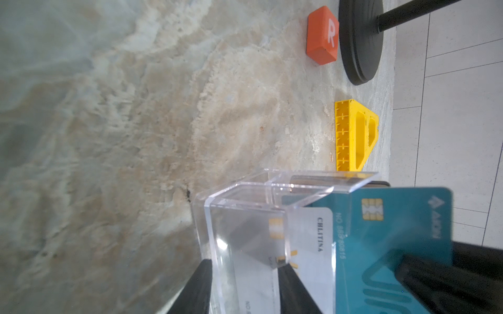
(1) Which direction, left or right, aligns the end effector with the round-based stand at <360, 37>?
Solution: right
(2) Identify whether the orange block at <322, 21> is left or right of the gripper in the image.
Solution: right
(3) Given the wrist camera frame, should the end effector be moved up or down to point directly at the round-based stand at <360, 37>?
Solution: up
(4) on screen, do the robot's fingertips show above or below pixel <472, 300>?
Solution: above
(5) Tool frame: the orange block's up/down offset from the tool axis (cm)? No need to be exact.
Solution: up by 13
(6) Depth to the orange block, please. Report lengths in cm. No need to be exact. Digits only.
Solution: 16
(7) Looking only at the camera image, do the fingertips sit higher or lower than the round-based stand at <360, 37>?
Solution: lower
